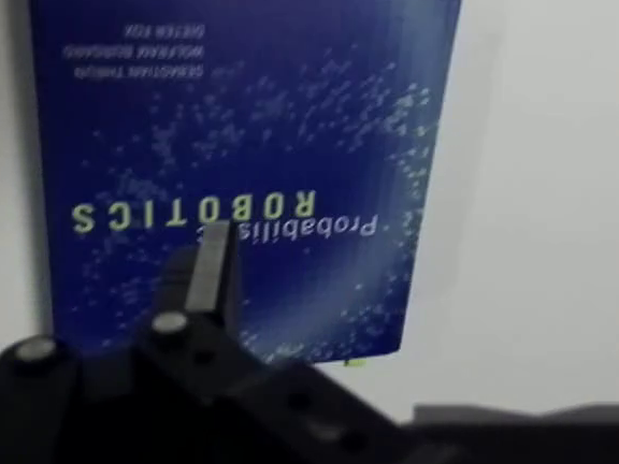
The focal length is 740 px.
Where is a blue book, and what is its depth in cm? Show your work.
Location: (242, 83)
Endpoints: (42, 157), (429, 170)
Size in the image = √((429 - 42)² + (170 - 157)²) = 387 px
Physical size ≈ 20.5 cm
Distance from the camera = focal length · physical size / size in the image = 740 · 20.5 / 387 = 39.2 cm
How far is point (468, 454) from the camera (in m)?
0.08
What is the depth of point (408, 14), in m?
0.37
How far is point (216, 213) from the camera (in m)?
0.39
